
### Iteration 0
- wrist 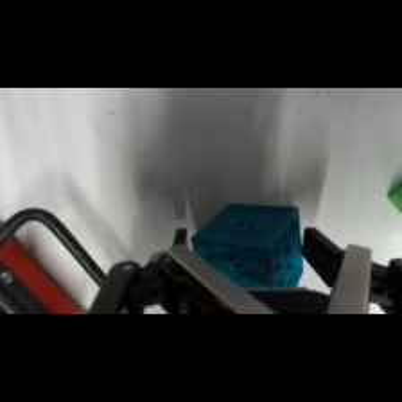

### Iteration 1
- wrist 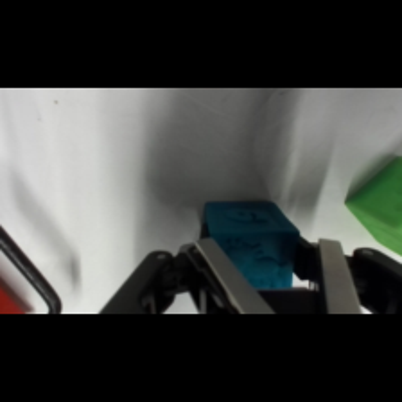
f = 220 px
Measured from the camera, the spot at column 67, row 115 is 14.8 centimetres away.
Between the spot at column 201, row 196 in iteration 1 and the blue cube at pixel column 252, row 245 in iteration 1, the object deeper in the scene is the spot at column 201, row 196 in iteration 1.
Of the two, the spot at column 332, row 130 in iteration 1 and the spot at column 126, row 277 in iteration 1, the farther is the spot at column 126, row 277 in iteration 1.
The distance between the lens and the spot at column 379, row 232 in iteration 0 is 19.4 centimetres.
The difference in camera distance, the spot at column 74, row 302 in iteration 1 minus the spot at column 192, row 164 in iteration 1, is 3.1 centimetres.
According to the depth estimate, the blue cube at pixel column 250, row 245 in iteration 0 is 12.7 centimetres from the camera.
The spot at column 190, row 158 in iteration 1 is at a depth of 16.1 centimetres.
